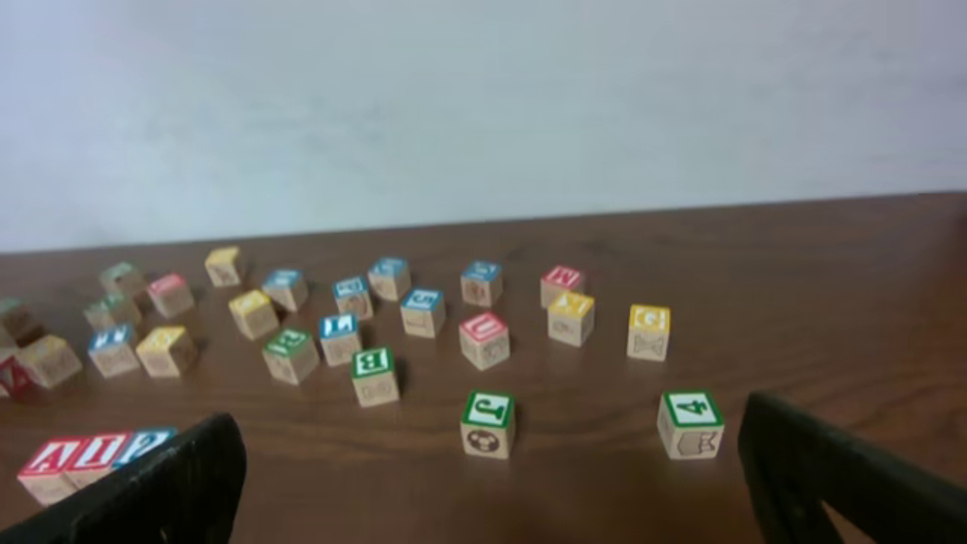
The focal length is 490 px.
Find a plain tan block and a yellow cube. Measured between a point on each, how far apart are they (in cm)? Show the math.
Plain tan block: pixel (49, 361), depth: about 41.6 cm
Yellow cube: pixel (650, 319), depth: about 38.4 cm
Offset across the image: about 50.4 cm
Depth offset = 41.6 - 38.4 = 3.2 cm
Straight-line distance = sqrt(offset across the image^2 + depth offset^2) = sqrt(50.4^2 + 3.2^2) = 50.5 cm
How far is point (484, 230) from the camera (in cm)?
60.4
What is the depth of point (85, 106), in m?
0.566
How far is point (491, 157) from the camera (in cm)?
58.5
